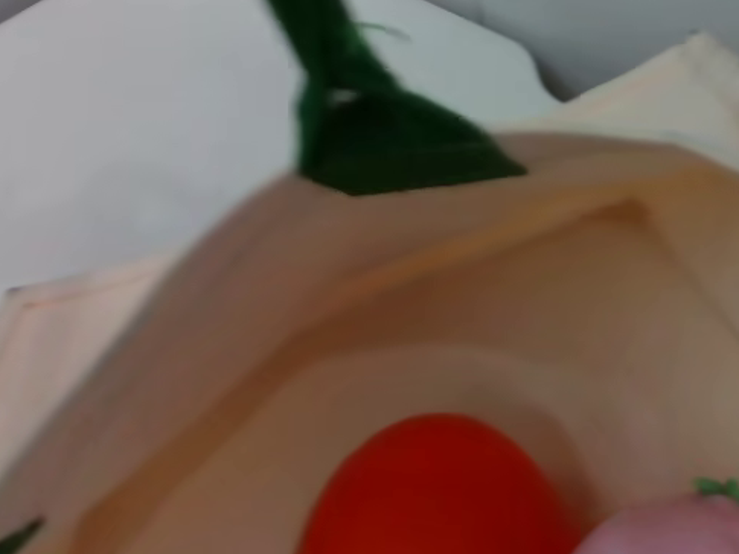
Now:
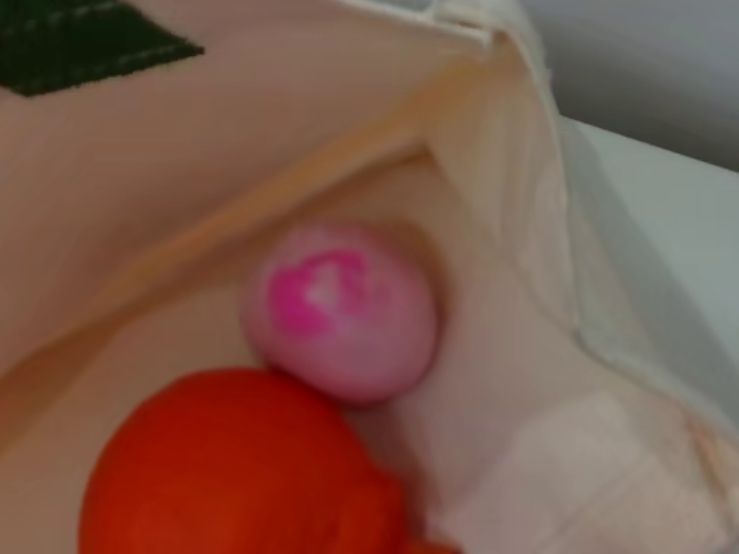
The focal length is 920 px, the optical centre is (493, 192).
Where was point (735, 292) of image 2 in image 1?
out of view
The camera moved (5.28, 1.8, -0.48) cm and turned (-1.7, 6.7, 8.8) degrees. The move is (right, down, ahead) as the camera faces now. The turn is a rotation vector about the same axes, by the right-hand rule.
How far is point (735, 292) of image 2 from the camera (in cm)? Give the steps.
Match in image 1: out of view, so can't triangulate
Depth ≈ 31.0 cm
